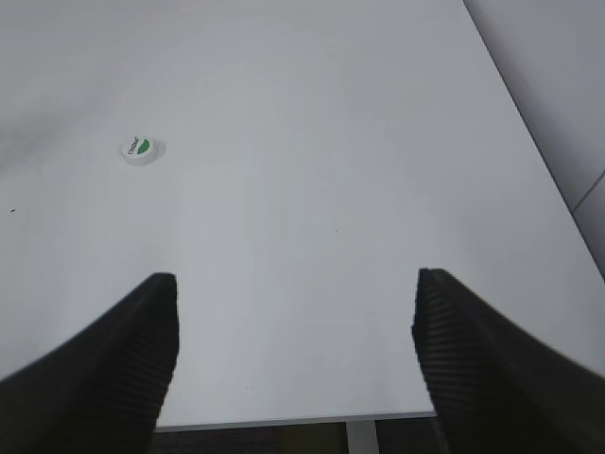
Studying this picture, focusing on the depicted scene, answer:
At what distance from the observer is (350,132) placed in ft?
1.581

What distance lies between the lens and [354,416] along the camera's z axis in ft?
1.054

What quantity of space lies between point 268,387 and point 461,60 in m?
0.441

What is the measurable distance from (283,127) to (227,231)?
0.139m

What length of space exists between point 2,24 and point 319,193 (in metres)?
0.458

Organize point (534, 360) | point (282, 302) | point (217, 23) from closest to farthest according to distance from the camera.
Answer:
1. point (534, 360)
2. point (282, 302)
3. point (217, 23)

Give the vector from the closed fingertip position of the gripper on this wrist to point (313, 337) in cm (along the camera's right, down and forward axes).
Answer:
(0.8, 7.1, 22.9)

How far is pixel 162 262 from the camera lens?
38.3 cm

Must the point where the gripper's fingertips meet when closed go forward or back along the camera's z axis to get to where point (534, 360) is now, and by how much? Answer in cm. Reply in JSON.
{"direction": "back", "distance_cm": 4.3}

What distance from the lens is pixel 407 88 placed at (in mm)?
528

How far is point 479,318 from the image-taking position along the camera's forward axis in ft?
0.302

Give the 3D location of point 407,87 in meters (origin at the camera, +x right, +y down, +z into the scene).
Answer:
(0.117, -0.139, 0.529)

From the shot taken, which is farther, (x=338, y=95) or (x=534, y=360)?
(x=338, y=95)

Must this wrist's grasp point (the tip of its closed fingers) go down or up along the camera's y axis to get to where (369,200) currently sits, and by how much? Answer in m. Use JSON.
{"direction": "up", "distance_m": 0.034}

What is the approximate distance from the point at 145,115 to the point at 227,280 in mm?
216

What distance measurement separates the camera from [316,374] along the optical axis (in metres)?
0.335

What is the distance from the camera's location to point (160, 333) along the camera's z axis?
10.5 cm

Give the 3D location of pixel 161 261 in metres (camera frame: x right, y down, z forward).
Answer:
(-0.118, 0.043, 0.384)

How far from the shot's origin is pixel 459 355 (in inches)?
3.71

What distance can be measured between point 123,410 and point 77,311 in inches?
12.04

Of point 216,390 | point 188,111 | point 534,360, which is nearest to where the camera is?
point 534,360

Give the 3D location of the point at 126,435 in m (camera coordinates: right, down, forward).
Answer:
(-0.033, 0.042, 0.087)

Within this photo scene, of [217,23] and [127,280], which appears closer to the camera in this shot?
[127,280]

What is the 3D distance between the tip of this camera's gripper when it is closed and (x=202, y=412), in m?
0.235

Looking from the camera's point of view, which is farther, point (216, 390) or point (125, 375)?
point (216, 390)

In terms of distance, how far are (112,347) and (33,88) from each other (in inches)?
20.31

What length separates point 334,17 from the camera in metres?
0.606
